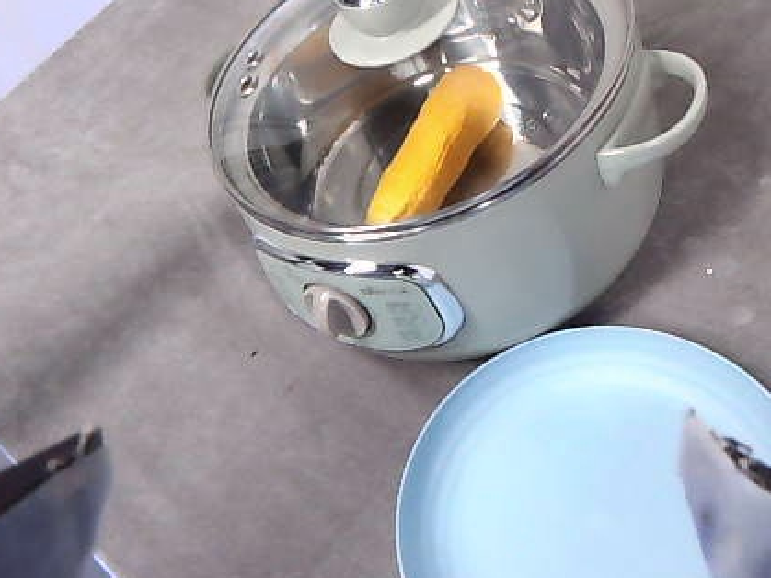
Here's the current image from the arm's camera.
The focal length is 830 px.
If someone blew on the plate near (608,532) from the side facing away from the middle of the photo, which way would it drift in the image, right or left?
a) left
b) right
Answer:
a
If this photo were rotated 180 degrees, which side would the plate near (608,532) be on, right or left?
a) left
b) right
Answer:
a
